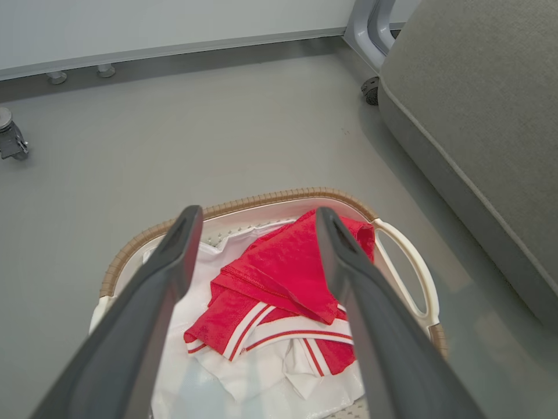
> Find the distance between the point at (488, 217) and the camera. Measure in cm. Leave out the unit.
43.1
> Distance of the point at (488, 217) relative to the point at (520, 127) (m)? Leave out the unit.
0.134
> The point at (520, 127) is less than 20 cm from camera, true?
no
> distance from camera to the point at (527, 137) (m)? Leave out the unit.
0.350
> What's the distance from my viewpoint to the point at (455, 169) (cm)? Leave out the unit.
44.4
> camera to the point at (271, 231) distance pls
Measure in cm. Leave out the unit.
35.6
